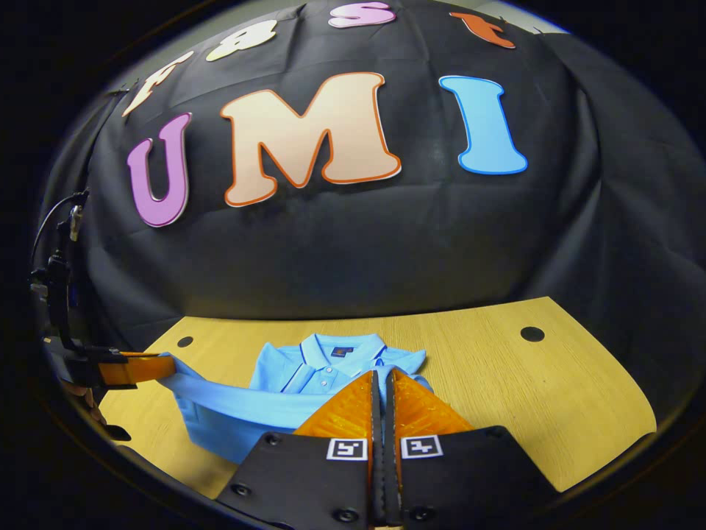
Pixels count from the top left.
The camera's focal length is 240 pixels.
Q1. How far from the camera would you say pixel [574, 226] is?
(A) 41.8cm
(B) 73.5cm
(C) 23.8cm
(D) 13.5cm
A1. (A)

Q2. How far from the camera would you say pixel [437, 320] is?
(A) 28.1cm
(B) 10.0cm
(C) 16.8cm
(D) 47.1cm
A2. (D)

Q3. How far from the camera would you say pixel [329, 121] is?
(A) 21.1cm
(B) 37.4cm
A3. (B)

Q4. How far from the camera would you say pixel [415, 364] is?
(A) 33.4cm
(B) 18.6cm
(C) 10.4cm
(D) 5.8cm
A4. (A)

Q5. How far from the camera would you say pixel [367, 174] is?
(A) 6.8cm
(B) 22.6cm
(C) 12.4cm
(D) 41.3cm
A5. (D)

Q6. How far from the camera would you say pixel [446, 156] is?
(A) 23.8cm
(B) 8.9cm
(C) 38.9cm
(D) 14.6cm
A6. (C)

